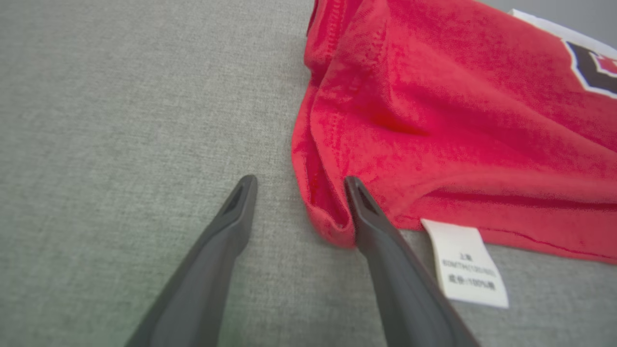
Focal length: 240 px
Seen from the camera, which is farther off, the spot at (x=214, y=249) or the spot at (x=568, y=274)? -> The spot at (x=568, y=274).
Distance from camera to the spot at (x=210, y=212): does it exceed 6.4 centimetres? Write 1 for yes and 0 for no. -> 1
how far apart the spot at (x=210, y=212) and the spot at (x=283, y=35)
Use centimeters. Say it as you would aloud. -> Fourteen centimetres.
